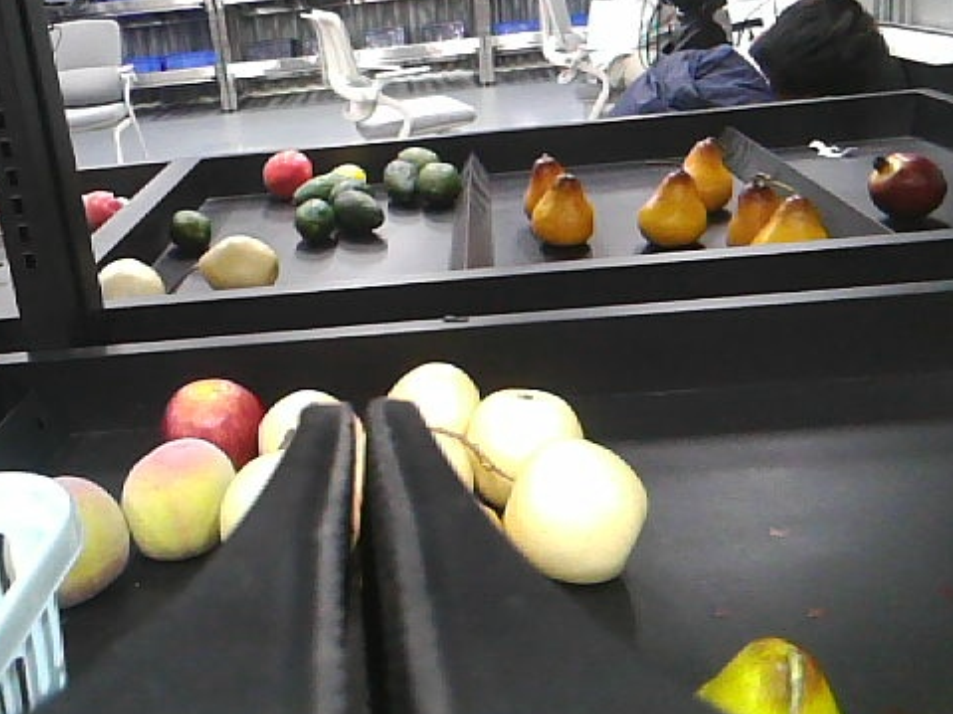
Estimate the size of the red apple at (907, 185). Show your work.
Actual size ≈ 7.2 cm
Endpoints: (907, 154), (907, 217)
Size in pixels = 217 − 154 = 63 px
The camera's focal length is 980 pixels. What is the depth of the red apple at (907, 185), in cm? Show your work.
Distance = focal length × actual size / size in pixels = 980 × 7.2 / 63 = 112.0 cm
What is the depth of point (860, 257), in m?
0.881
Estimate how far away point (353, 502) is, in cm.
9.4
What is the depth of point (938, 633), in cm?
51.3
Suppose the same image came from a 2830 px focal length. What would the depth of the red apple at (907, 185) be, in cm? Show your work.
Distance = focal length × actual size / size in pixels = 2830 × 7.2 / 63 = 323.4 cm
